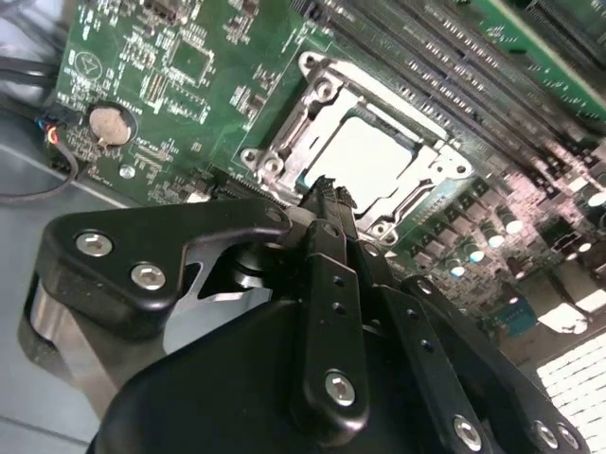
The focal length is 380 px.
How far from the camera would you say the cpu at (365, 156) is? Its depth is about 18.3 cm.
In the actual world, the point at (310, 127) is how far from the cpu at (365, 156)? It's about 3.0 cm.
I want the one farther from the camera, the point at (555, 43) or the point at (412, 321). I think the point at (555, 43).
How far is the point at (448, 165) beyond the point at (341, 216) as seen from the camera? Close to 4.9 cm.
the depth at the point at (310, 127)? 17.6 cm, roughly.
Which has the larger distance to the camera, the point at (333, 42) or the point at (126, 189)? The point at (126, 189) is the farther one.
Find the distance between the point at (555, 43) and the point at (333, 42). Around 9.0 cm.
Measure the straight-line distance from the point at (341, 216) to the point at (126, 189). That's roughly 13.6 cm.
